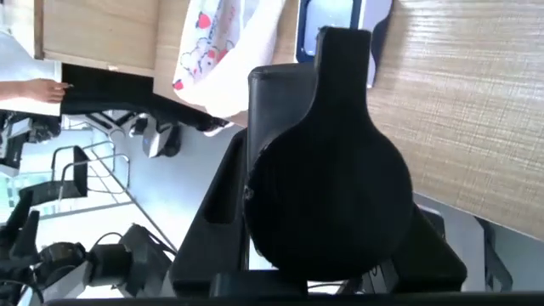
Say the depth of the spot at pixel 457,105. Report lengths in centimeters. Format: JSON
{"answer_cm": 28.5}
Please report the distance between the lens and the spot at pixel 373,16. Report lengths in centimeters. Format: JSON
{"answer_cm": 30.7}
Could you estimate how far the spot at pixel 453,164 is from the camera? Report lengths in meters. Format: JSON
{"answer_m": 0.290}
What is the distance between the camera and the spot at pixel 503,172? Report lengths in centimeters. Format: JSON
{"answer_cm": 26.1}
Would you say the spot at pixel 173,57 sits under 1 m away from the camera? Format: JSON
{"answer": true}
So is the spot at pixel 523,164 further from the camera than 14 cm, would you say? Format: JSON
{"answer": true}
